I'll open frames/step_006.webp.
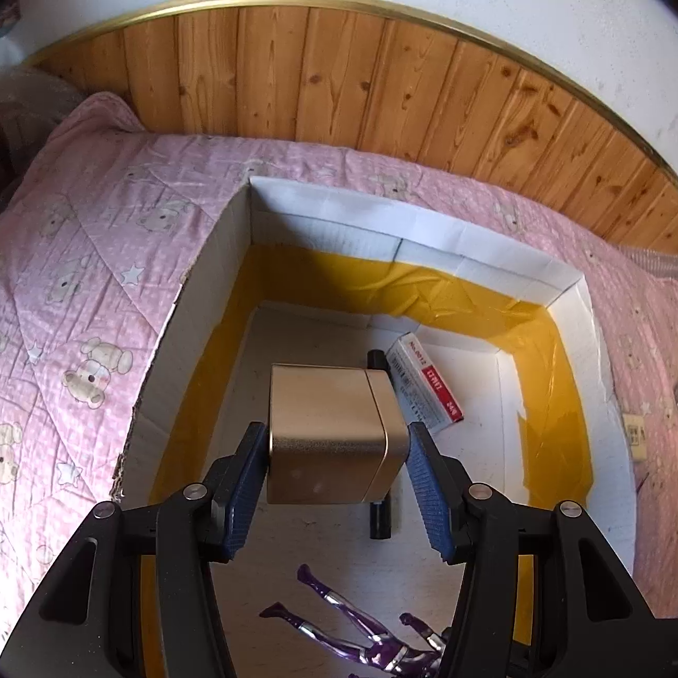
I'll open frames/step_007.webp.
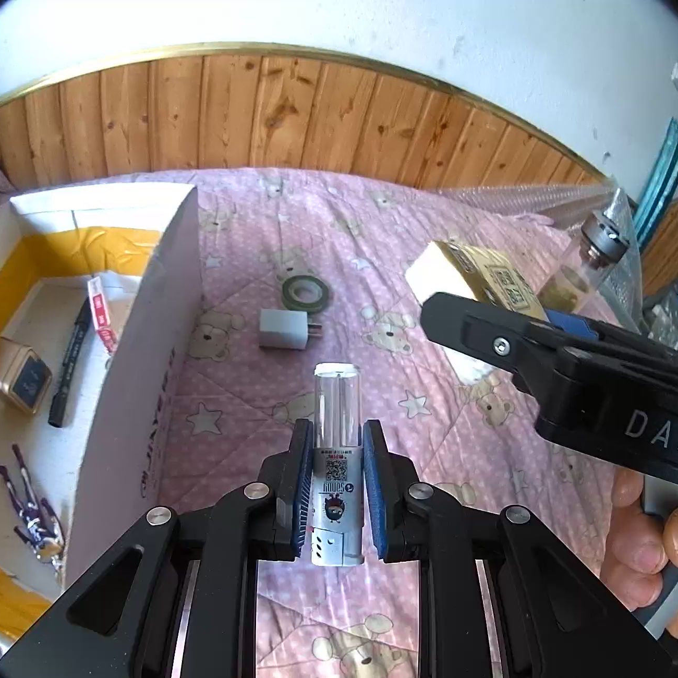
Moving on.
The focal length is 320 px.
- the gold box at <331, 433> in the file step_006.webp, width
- Approximately 5.0 cm.
